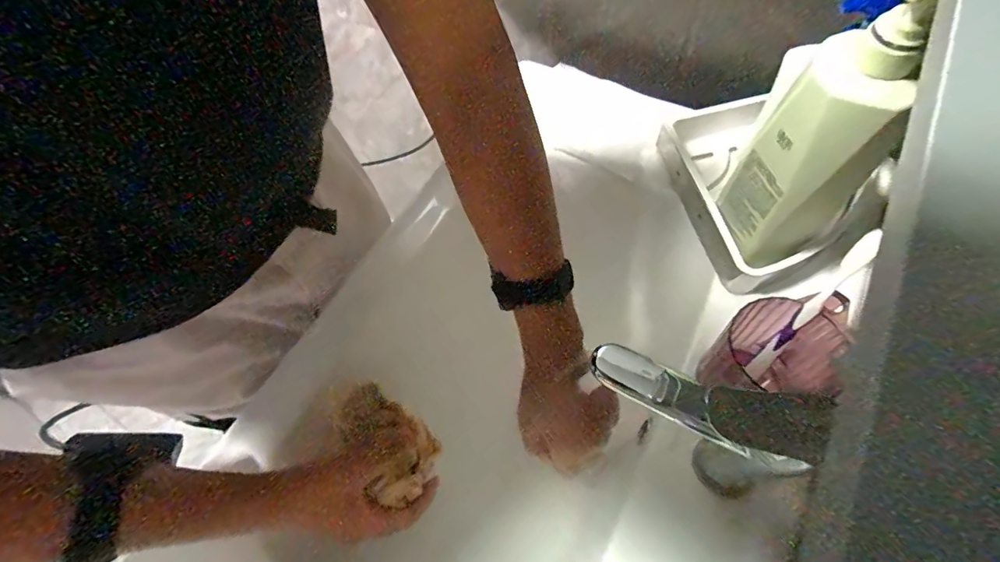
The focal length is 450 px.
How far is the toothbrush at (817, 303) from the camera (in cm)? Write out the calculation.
Opposite edges: (881, 232), (752, 379)
Actual size parallel to the image plane ≈ 15.1 cm
Size in the image = √((881 − 752)² + (379 − 232)²) = 196 px
Distance from the camera = focal length × actual size ÷ size in the image = 450 × 15.1 ÷ 196 = 34.7 cm
